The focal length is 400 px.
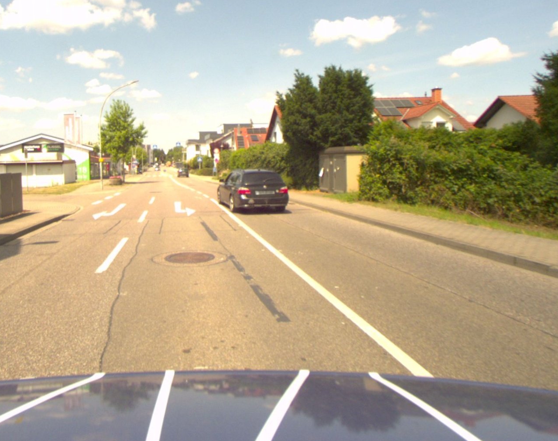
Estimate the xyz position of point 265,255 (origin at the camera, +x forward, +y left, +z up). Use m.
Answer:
(7.75, 0.34, -0.64)

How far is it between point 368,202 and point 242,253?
863 centimetres

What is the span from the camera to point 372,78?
2058cm

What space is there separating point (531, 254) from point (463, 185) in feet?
26.8

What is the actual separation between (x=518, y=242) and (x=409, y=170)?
6.65 metres

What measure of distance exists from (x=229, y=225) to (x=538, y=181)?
1084cm

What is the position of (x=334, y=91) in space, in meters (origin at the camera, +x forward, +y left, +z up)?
(20.02, -2.44, 6.24)

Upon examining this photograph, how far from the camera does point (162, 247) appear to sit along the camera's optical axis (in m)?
8.36

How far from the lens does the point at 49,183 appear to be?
109 feet

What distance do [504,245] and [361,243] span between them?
2.38m

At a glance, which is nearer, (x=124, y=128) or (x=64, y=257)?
(x=64, y=257)

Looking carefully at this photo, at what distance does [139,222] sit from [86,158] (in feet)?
135

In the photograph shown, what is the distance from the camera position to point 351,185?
1902cm

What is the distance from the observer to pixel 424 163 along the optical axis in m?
15.1

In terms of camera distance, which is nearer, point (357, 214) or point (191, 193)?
point (357, 214)

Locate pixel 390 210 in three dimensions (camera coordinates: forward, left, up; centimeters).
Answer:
(1416, -326, 41)

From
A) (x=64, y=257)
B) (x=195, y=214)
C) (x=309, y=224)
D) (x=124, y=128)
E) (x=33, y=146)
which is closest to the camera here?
(x=64, y=257)

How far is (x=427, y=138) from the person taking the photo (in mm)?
20580

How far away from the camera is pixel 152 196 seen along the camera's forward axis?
21545 mm

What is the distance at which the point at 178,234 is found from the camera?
9950 millimetres

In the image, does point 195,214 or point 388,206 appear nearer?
point 195,214

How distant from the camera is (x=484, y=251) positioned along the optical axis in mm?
8218

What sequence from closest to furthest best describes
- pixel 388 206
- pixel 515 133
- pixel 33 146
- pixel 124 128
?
pixel 388 206, pixel 515 133, pixel 124 128, pixel 33 146
